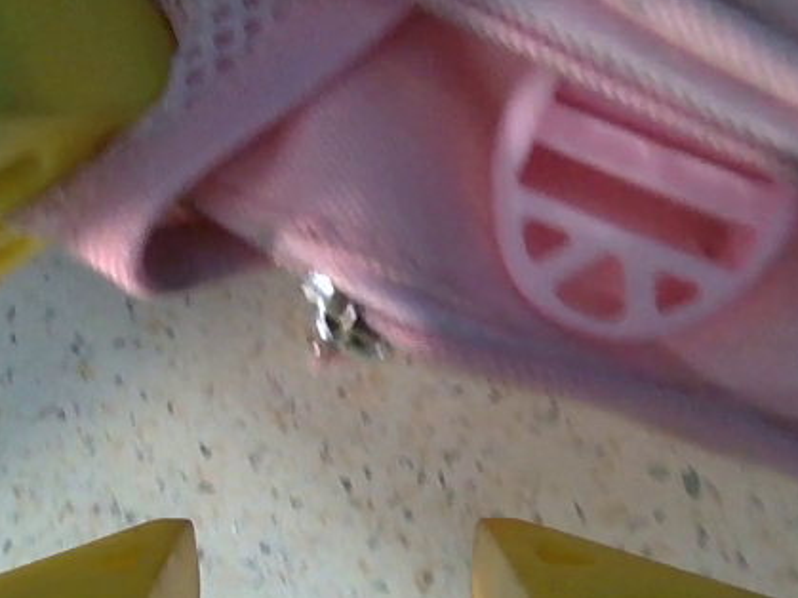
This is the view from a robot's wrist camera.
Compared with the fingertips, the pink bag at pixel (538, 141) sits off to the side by 2 centimeters right.
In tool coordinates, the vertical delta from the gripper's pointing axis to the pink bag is 5 centimeters up.
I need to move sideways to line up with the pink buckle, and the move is 3 centimeters right.
